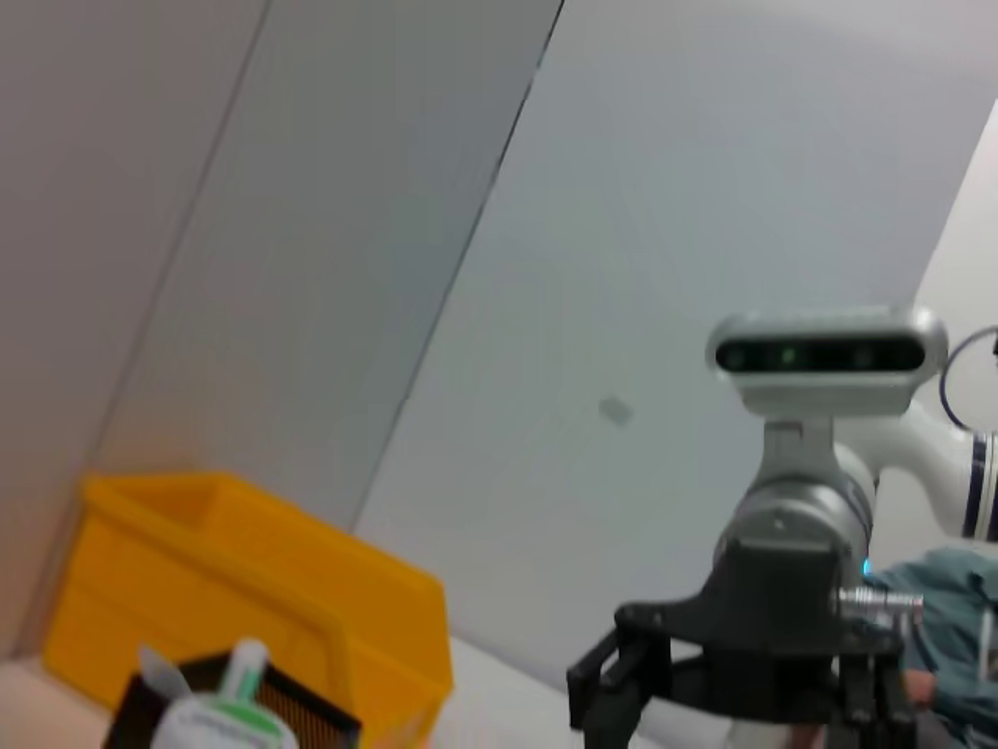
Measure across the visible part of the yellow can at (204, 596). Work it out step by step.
True span: about 23.4 cm
Endpoints: (61, 575), (448, 634)
Apparent span = sqrt((448 - 61)^2 + (634 - 575)^2) = 391 px
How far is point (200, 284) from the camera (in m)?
0.583
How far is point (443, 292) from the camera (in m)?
0.925
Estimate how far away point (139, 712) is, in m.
0.362
